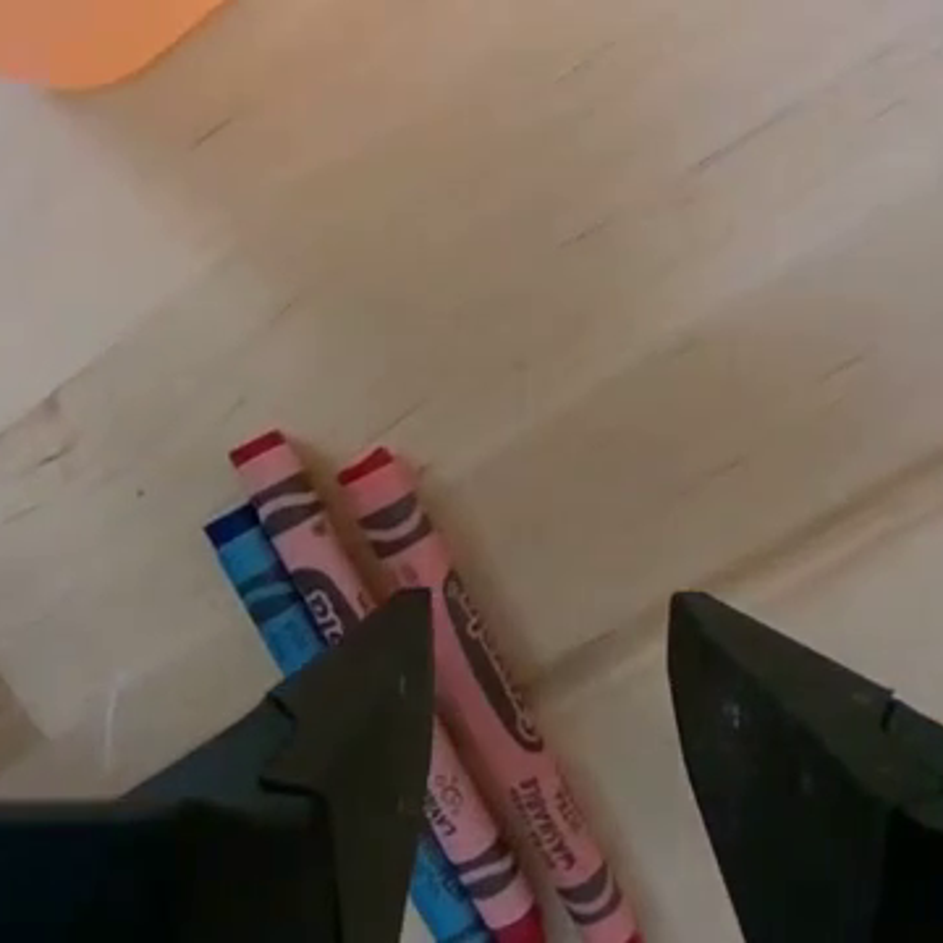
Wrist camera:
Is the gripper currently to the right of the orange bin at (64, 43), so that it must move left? yes
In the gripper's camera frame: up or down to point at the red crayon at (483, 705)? down
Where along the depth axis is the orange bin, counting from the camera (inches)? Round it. 5 inches
